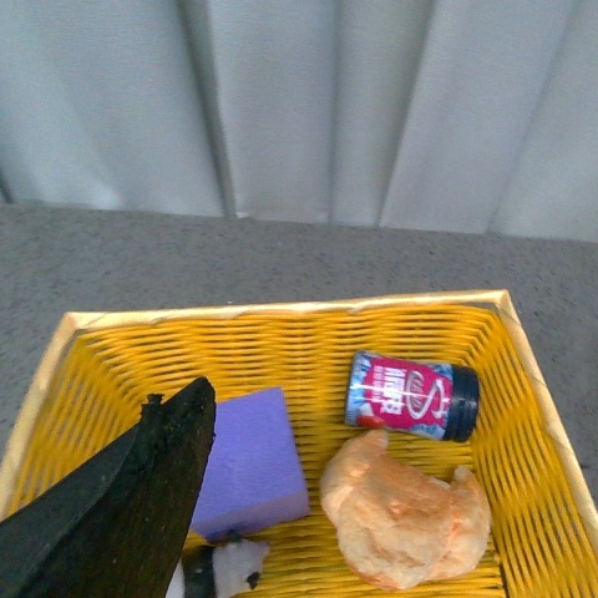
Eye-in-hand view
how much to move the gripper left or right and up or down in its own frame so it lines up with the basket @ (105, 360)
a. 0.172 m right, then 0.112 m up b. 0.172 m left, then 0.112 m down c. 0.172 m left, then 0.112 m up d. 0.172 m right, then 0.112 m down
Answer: b
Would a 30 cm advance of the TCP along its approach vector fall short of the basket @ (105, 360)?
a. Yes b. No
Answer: b
